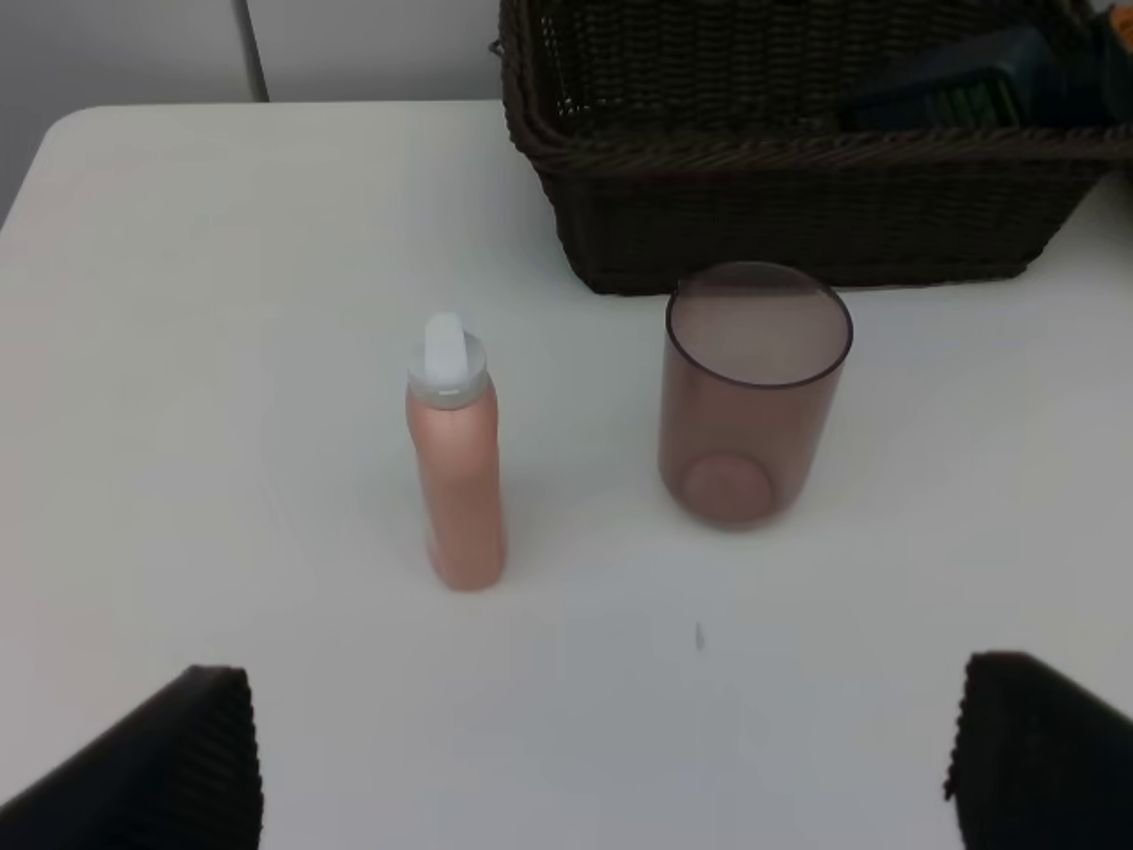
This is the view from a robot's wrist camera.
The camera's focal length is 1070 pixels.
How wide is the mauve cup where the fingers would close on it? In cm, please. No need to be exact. 6 cm.
